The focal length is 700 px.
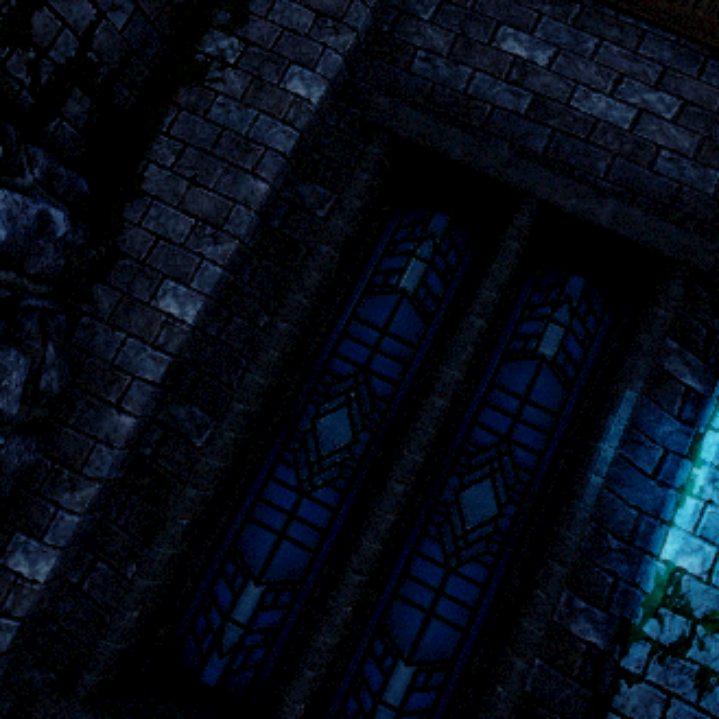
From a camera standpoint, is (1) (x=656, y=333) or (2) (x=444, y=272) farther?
(2) (x=444, y=272)

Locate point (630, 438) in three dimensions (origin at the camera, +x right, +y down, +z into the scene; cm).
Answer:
(158, 44, 398)

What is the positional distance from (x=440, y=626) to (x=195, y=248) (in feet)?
8.65

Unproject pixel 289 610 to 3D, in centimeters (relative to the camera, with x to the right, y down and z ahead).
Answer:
(-38, 144, 451)

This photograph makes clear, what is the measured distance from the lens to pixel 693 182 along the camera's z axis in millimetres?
4052

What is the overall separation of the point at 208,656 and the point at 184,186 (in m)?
2.75

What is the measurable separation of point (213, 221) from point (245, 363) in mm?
856

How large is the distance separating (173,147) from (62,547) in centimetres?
226

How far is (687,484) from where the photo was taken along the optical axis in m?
3.70

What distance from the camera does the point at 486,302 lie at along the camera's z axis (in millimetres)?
4036

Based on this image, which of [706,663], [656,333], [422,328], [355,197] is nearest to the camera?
[706,663]

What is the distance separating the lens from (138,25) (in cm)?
406

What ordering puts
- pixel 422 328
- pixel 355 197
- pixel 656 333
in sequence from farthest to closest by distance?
pixel 422 328, pixel 355 197, pixel 656 333

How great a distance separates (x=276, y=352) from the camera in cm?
421

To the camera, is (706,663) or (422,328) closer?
(706,663)

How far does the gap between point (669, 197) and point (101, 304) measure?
3429 mm

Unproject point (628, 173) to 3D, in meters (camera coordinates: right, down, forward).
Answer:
(1.70, -1.18, 4.11)

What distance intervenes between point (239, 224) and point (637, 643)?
3095mm

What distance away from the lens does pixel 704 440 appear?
12.1ft

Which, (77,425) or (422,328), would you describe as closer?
(77,425)

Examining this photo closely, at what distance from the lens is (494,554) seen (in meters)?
4.38

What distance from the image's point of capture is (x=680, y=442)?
3.94 meters

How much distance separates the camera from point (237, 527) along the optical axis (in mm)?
4591
